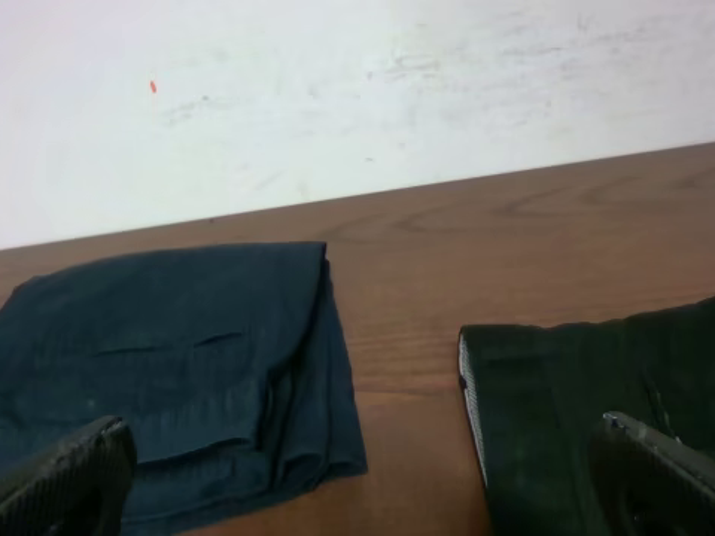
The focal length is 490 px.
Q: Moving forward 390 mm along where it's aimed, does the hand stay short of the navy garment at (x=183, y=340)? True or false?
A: false
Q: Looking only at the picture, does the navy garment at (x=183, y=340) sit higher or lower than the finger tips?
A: higher
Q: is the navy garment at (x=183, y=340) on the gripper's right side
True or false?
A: false
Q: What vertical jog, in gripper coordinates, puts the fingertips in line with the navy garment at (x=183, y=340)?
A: down 111 mm
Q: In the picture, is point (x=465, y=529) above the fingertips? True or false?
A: false
